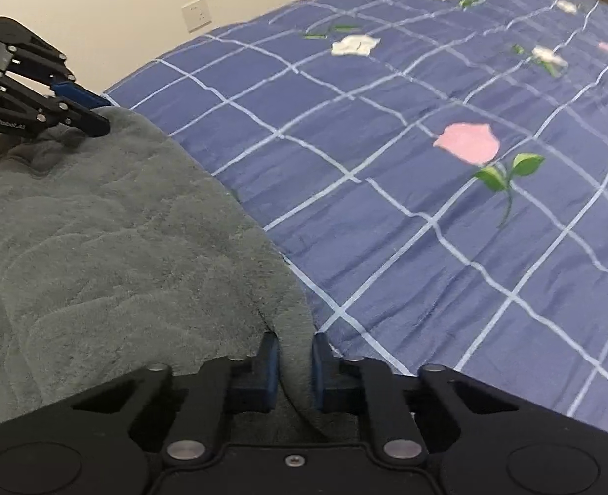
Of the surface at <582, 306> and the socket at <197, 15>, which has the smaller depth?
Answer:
the surface at <582, 306>
